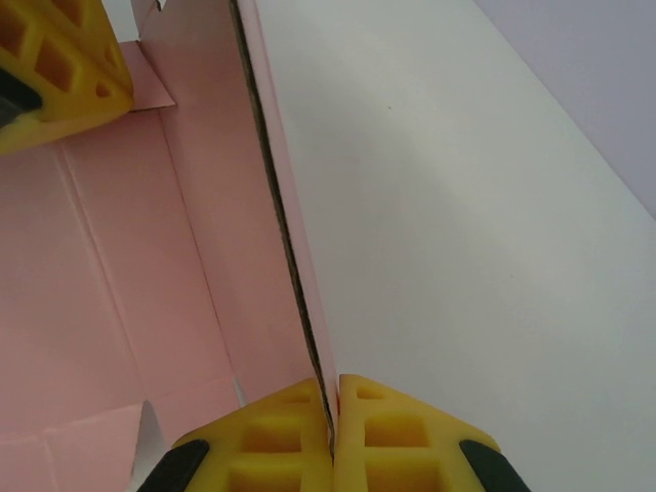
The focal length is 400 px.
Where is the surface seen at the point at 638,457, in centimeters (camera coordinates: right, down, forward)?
(24.2, 16.7, 31.2)

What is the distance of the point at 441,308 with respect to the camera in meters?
0.30

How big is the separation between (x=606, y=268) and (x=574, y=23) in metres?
0.24

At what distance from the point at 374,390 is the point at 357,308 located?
0.19m

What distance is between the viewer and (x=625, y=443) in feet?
1.02

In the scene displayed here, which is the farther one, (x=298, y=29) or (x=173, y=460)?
(x=298, y=29)

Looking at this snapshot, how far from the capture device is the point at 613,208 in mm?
414

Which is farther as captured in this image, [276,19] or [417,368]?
[276,19]

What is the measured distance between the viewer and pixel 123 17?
0.28 metres

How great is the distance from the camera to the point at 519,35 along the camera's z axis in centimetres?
43.9

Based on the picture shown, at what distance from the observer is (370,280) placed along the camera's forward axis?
28.2 cm

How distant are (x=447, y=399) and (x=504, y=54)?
14.91 inches

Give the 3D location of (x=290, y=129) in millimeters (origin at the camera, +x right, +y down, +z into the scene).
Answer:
(-30, -88, 304)

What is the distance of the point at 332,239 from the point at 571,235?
245 mm

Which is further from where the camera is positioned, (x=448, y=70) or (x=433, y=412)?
(x=448, y=70)

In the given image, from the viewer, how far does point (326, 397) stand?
7.1cm

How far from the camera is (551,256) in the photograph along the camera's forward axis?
35.7 cm
